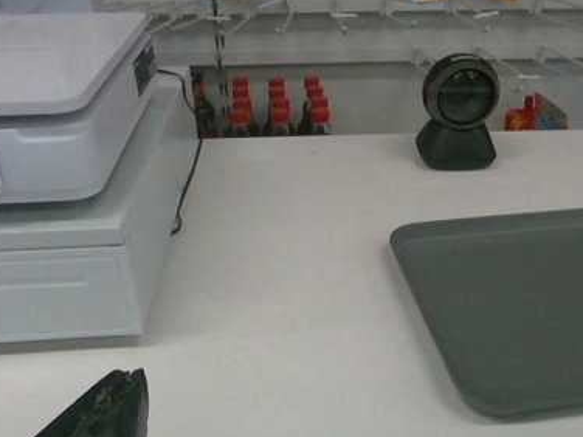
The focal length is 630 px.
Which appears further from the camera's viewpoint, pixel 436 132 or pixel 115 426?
pixel 436 132

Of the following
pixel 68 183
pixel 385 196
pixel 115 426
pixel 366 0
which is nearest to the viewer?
pixel 115 426

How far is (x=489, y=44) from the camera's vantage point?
1246 millimetres

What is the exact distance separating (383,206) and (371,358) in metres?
0.25

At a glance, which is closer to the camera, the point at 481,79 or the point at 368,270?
the point at 368,270

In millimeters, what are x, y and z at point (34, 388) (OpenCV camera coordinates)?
(-181, 121, 453)

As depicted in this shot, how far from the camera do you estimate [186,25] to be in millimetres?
1212

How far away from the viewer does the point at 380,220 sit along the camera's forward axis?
65.9cm

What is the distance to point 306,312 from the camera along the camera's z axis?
523 millimetres

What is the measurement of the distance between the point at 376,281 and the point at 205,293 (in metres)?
0.15

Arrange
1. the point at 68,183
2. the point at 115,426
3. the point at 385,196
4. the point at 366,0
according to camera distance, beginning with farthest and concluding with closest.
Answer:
1. the point at 366,0
2. the point at 385,196
3. the point at 68,183
4. the point at 115,426

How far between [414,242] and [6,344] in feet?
1.18

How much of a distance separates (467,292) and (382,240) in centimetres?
11.8

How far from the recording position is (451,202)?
690 millimetres

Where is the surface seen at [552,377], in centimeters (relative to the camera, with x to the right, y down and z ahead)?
(18.8, 11.4, 43.4)

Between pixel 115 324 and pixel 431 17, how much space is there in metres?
0.97

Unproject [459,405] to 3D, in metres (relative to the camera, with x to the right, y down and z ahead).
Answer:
(0.116, 0.129, 0.420)

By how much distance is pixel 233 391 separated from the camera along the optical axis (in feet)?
1.46

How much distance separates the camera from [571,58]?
126.0 cm

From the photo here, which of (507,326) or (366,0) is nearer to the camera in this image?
(507,326)

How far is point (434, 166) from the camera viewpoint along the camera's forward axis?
0.76m

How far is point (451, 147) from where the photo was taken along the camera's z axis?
2.476 ft

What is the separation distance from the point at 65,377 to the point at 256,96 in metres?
0.84
